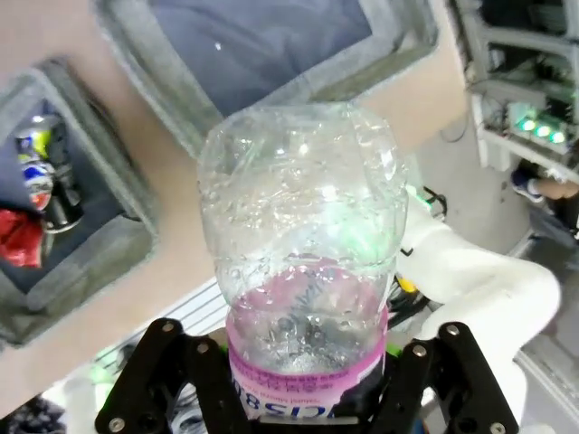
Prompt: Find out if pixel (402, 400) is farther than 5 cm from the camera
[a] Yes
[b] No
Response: [a] Yes

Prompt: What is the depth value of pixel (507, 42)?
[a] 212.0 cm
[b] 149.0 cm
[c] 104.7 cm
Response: [c] 104.7 cm

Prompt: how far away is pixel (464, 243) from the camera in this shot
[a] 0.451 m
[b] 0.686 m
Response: [a] 0.451 m

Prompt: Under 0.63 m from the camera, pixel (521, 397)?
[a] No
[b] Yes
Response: [b] Yes

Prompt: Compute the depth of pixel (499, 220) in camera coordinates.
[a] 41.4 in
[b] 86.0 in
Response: [b] 86.0 in

